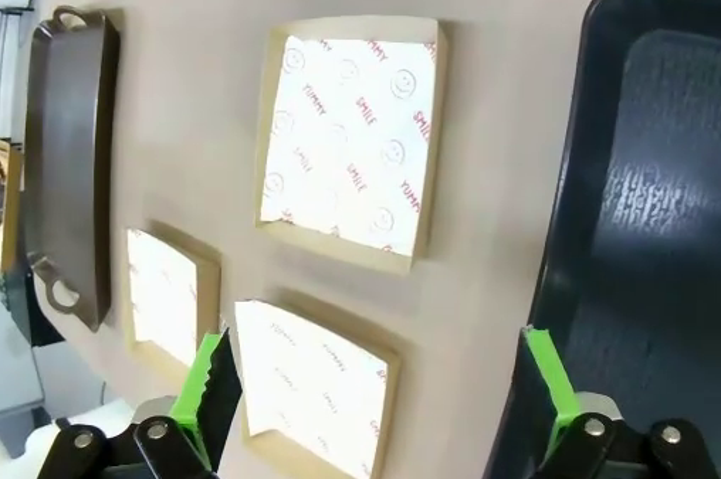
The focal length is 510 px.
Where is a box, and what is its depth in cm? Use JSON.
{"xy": [352, 84], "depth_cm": 33.5}
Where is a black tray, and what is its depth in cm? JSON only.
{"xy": [677, 295], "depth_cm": 22.3}
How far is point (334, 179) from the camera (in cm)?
34.9
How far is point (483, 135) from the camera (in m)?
0.284
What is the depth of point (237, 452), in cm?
45.7
